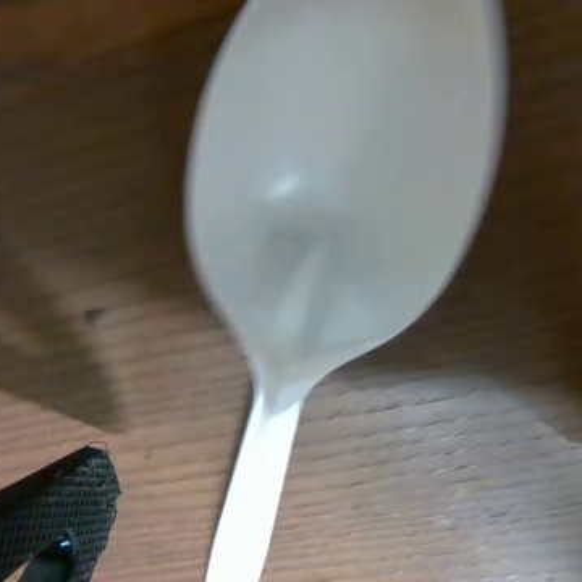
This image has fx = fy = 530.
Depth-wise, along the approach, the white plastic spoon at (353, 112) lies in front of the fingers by 0.8 cm.
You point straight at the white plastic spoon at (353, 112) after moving 0.1 cm right and 6.2 cm up.
